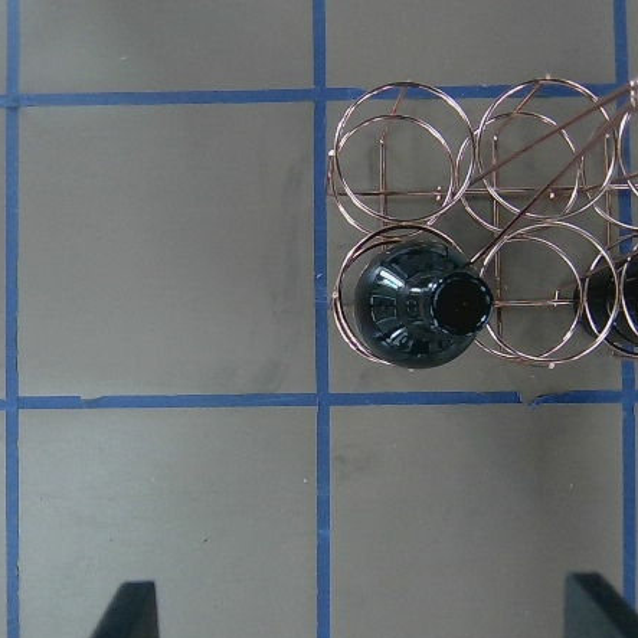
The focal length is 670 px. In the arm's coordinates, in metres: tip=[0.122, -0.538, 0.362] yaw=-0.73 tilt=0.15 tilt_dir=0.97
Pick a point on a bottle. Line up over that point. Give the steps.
Bottle: pixel (424, 303)
Going straight down, the gripper lands at: (334, 446)
Offset right in the picture ~ 0.035 m
Offset up in the picture ~ 0.082 m
Picture right, in the arm's axes = (cos(yaw), sin(yaw)) = (cos(-0.73), sin(-0.73)) = (0.745, -0.667)
Picture up, in the arm's axes = (-sin(yaw), cos(yaw)) = (0.667, 0.745)
Move = offset right * picture right + offset up * picture up = 0.035 * (0.745, -0.667) + 0.082 * (0.667, 0.745) = (0.081, 0.038) m
New position = tip + move = (0.122, -0.538) + (0.081, 0.038) = (0.203, -0.500) m
Distance to move = sqrt(0.081**2 + 0.038**2) = 0.089 m
Already lined up (within 0.02 m)? 0.089 >= 0.02, so no
